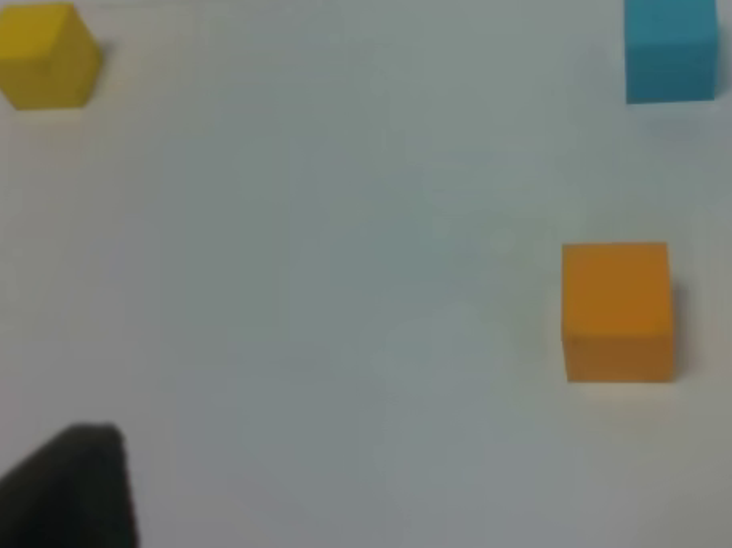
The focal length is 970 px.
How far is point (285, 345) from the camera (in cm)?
40.4
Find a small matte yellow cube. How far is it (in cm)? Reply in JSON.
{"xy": [42, 56], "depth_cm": 48.3}
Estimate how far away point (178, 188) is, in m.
0.464
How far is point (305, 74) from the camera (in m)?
0.500
